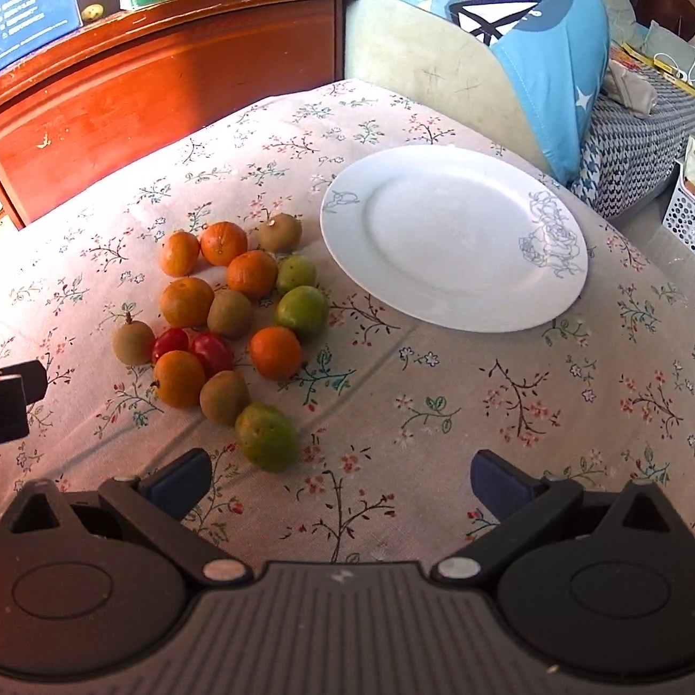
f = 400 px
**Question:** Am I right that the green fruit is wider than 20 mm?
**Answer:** Yes.

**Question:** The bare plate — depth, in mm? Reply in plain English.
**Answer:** The bare plate has a depth from the camera of 279 mm.

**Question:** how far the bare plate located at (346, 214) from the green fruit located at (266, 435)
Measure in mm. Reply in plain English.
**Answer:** The direct distance between the bare plate and the green fruit works out to 177 mm.

